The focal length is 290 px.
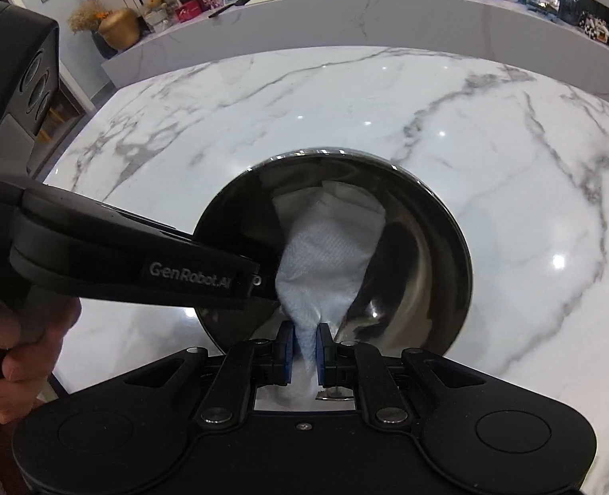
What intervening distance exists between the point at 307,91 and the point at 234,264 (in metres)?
0.32

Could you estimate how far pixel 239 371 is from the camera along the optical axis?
0.252ft

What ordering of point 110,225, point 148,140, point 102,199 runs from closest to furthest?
point 110,225 < point 102,199 < point 148,140

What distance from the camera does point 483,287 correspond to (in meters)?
0.18

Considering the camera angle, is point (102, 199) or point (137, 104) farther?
point (137, 104)

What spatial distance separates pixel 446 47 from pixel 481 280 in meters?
1.33

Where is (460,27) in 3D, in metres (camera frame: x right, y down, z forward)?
(0.656, -0.941, 0.879)

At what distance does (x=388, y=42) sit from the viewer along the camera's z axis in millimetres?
1105

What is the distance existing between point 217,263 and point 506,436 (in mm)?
94

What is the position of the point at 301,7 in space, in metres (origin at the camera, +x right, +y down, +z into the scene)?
(-0.014, -1.131, 1.074)

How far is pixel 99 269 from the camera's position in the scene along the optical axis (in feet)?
0.20

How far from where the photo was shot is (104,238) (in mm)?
61

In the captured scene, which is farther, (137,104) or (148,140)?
(137,104)

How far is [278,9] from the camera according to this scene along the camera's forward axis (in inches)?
43.80

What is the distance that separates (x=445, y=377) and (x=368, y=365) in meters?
0.02

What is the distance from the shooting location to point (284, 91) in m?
0.36

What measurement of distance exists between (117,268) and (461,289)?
126 millimetres

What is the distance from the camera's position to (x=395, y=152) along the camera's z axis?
0.26m

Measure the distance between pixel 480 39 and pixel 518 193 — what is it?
1.22 m

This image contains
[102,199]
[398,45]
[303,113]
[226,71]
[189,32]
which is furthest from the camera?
[189,32]

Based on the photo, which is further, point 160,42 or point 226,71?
point 160,42

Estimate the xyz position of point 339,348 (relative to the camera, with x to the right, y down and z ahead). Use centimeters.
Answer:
(1.3, 3.7, 10.4)

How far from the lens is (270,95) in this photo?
362 mm
